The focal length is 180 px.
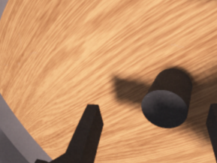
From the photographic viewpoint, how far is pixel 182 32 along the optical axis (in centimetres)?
10.2

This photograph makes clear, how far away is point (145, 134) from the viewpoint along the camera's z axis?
0.158m

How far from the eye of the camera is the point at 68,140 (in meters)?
0.230

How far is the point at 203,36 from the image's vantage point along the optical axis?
0.316 feet

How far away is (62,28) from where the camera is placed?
0.148m

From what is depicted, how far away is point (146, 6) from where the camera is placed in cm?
10.6

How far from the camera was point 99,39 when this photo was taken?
134 millimetres

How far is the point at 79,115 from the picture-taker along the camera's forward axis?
7.50 inches

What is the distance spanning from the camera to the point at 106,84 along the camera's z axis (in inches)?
5.96
